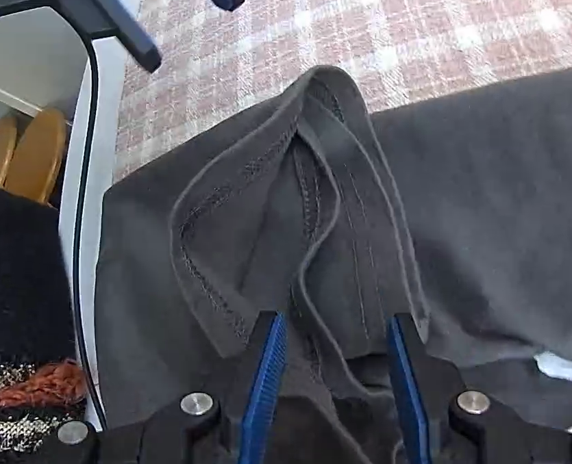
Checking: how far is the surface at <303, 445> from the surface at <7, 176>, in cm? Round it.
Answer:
134 cm
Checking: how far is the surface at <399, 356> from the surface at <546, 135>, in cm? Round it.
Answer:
10 cm
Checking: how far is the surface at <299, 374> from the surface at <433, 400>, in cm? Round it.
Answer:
9 cm
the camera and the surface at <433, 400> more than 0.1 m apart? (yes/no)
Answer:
No
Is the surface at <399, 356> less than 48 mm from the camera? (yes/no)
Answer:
No
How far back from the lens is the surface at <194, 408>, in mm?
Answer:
79 mm
